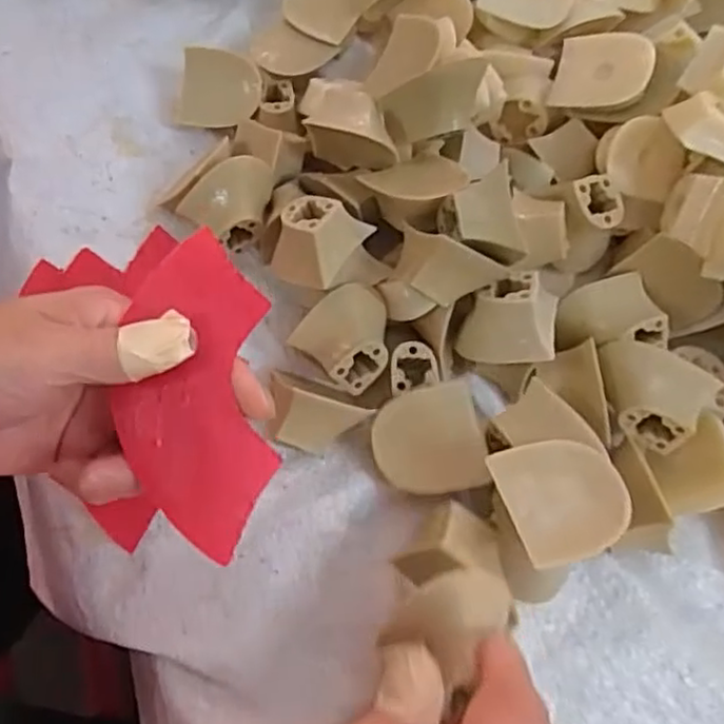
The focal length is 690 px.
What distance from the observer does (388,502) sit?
0.334 meters

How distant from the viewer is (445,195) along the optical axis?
31.1cm

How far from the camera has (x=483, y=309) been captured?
327 mm

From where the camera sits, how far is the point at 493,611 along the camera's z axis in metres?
0.278

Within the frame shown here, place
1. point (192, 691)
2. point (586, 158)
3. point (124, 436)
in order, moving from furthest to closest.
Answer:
point (586, 158) > point (192, 691) > point (124, 436)

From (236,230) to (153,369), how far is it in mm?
113

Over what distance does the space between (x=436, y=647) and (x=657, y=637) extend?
0.400 ft

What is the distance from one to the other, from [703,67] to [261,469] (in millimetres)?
286

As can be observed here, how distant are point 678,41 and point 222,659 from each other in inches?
14.61

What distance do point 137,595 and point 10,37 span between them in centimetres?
32.0

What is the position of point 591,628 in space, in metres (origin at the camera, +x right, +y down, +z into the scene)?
(0.091, 0.108, 0.339)

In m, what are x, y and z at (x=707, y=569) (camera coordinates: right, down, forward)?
(0.147, 0.087, 0.363)

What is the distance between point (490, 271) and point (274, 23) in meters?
0.215

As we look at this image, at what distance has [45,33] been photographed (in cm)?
37.4

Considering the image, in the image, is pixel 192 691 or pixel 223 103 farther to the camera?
pixel 223 103

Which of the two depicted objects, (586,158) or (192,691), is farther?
(586,158)

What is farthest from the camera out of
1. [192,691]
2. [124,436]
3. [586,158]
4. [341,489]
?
[586,158]

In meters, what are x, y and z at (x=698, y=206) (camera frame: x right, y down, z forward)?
(0.148, -0.074, 0.341)

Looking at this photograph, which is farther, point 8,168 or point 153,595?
point 8,168

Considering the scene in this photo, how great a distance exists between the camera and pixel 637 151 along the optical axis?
1.177ft

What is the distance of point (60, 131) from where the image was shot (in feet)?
1.158

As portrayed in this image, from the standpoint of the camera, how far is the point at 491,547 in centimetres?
31.3

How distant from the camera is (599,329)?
0.353 meters
